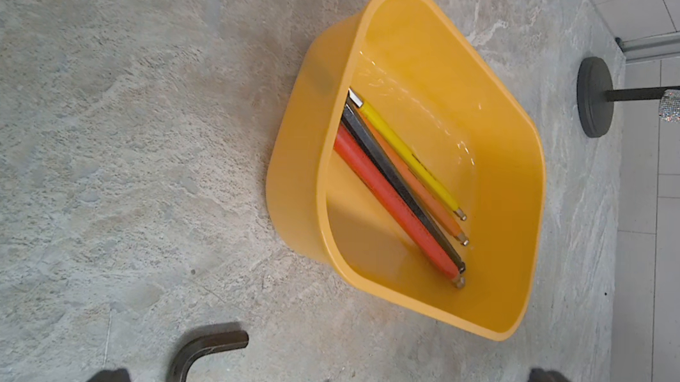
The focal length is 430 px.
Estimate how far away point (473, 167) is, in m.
0.39
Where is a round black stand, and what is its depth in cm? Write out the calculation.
Pixel: (593, 71)
Opposite edges: (595, 57), (595, 137)
Apparent size = 137 - 57 = 80 px
Actual size ≈ 10.9 cm
Depth = focal length * actual size / apparent size = 430 * 10.9 / 80 = 58.6 cm
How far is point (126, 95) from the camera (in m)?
0.20
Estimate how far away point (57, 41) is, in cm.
18.0
